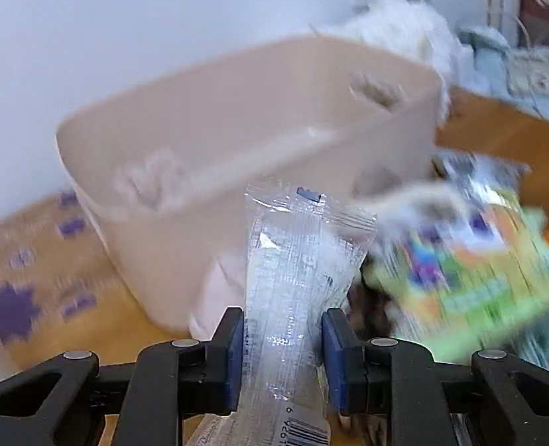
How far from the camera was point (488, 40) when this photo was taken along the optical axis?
73.3cm

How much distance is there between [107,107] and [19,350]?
0.732 ft

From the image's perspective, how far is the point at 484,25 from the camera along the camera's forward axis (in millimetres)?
906

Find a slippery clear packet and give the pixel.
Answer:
[293,271]

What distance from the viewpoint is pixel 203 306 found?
11.38 inches

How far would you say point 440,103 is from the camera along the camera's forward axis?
380 millimetres

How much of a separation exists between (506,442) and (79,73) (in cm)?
54.0

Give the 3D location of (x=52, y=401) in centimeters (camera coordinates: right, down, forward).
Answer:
(-3.9, 3.1, 7.6)

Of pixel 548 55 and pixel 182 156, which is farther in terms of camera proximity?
pixel 548 55

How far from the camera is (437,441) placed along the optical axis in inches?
2.63

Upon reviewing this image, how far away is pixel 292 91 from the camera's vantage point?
527 mm

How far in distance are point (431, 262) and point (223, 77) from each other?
31.6 cm

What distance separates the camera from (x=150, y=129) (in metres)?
0.46

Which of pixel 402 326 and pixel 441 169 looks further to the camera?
pixel 441 169

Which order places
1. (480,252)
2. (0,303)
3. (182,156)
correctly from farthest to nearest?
(182,156) > (0,303) > (480,252)

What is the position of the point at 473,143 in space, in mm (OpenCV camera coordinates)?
(223, -88, 520)

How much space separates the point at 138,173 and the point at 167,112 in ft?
0.35

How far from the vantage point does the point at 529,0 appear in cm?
81.1
